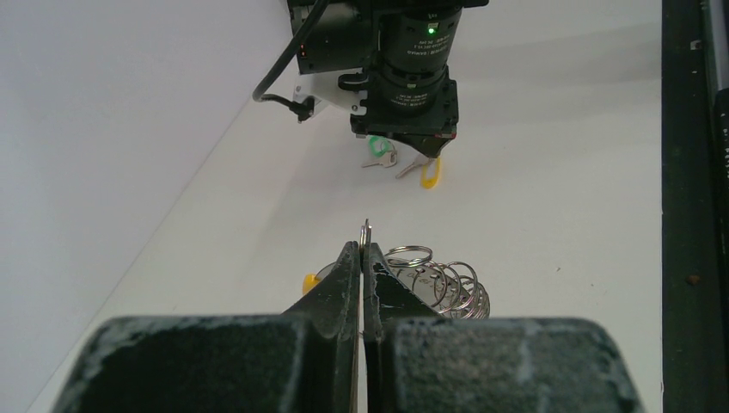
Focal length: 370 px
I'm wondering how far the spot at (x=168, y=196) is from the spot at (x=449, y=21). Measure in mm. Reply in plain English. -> The actual distance between the spot at (x=449, y=21) and the spot at (x=168, y=196) is close to 591mm.
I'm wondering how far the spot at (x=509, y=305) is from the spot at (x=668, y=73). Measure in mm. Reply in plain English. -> The actual distance between the spot at (x=668, y=73) and the spot at (x=509, y=305) is close to 298mm.
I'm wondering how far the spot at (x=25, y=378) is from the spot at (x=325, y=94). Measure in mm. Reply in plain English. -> The actual distance between the spot at (x=325, y=94) and the spot at (x=25, y=378) is close to 579mm.
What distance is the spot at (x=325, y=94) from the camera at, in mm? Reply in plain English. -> The spot at (x=325, y=94) has a depth from the camera of 332mm.
